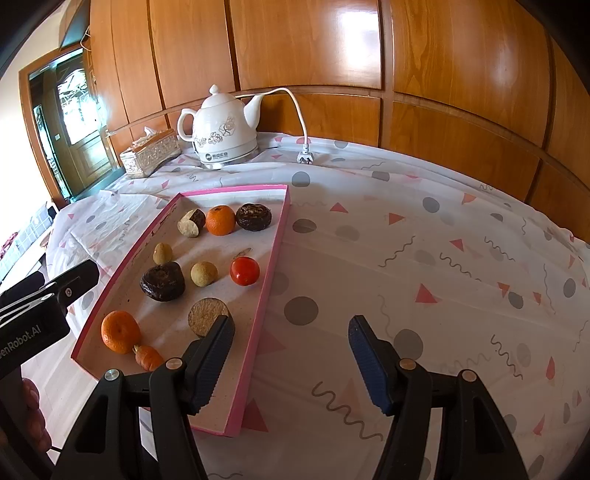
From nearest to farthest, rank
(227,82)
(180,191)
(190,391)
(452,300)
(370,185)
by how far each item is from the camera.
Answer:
1. (190,391)
2. (452,300)
3. (370,185)
4. (180,191)
5. (227,82)

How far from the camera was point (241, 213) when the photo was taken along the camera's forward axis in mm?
274

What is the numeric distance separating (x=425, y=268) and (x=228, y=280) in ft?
0.74

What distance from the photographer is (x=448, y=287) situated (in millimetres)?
212

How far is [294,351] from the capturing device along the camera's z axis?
0.18 meters

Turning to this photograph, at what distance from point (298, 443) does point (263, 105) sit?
2.128ft

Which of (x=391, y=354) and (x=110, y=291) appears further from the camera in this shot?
(x=110, y=291)

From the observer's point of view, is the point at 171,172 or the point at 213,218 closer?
the point at 213,218

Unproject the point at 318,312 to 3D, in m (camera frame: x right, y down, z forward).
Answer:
(0.025, 0.051, 0.203)

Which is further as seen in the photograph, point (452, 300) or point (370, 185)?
point (370, 185)

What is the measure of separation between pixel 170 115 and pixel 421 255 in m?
0.91

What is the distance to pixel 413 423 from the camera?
0.04 metres

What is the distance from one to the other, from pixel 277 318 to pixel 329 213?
6.75 inches

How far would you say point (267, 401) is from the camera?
147 mm

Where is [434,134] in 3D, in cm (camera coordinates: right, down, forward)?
(30.0, -25.5, 35.0)

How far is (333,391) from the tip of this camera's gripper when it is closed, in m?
0.08

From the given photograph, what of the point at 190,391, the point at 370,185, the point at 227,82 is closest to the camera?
the point at 190,391

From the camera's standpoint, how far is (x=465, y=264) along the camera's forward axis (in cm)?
23.3

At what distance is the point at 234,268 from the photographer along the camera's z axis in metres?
0.22

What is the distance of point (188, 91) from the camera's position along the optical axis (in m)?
0.55

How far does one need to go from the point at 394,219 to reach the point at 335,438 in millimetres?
282

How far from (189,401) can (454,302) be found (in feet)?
0.83

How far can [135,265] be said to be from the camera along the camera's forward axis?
248mm

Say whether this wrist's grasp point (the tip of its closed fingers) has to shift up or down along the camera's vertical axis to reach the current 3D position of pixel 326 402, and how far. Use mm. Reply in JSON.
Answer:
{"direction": "down", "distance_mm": 72}

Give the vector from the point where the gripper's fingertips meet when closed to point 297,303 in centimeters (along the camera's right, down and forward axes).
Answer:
(0.6, 0.7, 8.2)

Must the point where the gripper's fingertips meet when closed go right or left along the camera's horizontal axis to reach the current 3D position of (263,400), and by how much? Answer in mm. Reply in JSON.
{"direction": "left", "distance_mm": 21}

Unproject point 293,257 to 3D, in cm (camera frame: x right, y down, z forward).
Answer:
(0.3, 0.0, 25.3)
